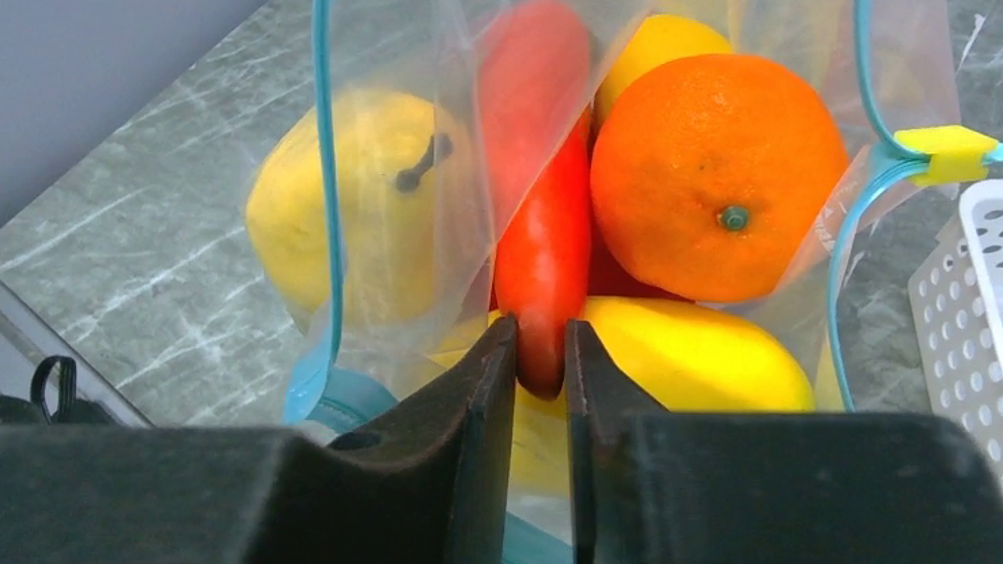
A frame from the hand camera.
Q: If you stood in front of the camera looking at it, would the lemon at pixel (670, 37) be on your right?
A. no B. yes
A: A. no
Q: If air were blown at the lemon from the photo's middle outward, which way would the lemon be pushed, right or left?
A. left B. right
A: B. right
